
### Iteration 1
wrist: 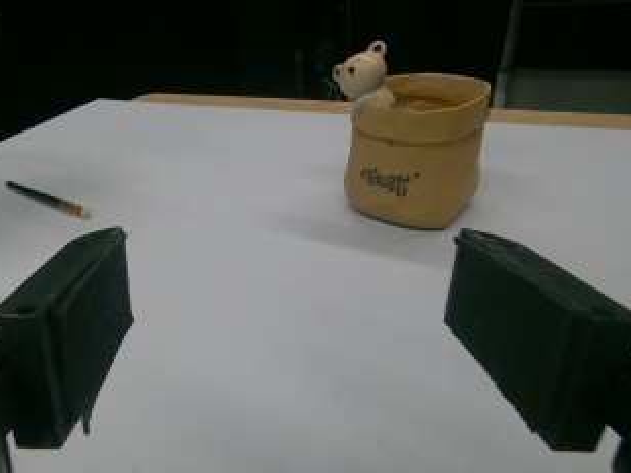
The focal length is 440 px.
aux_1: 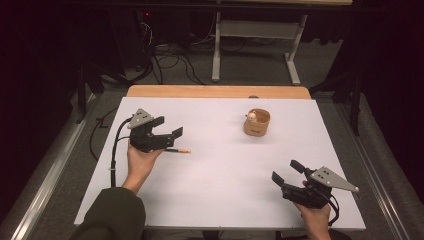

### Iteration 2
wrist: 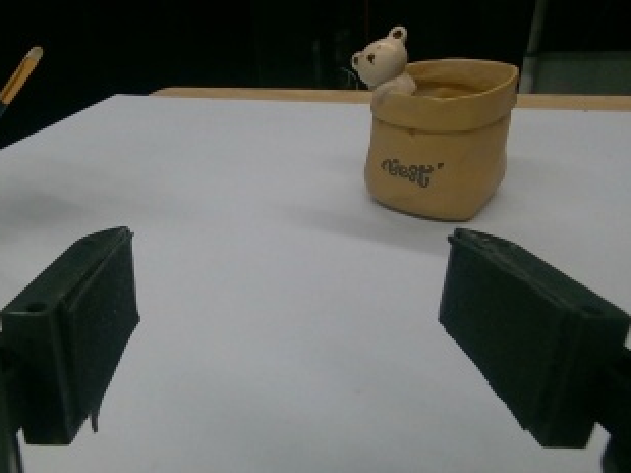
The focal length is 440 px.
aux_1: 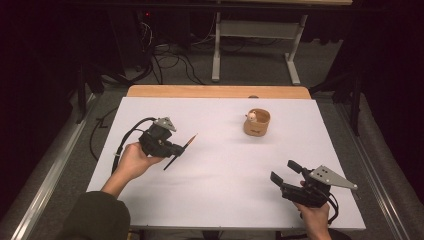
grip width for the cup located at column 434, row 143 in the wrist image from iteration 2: 0.075 metres.
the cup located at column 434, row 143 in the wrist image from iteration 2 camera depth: 0.240 metres.
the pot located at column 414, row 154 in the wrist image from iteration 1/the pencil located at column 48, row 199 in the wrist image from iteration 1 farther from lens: The pencil.
